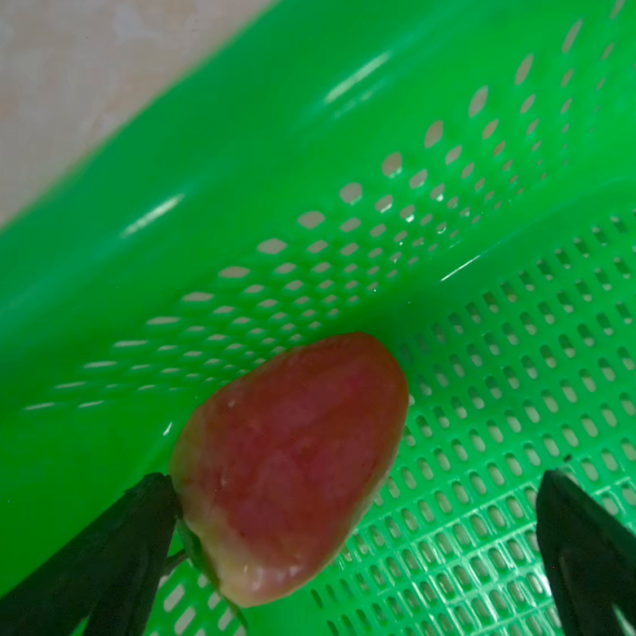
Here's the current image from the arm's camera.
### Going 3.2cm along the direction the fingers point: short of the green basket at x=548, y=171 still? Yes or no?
yes

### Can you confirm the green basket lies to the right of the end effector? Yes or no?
yes

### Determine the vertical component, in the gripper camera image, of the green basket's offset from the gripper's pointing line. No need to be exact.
That's 7cm up, gripper frame.

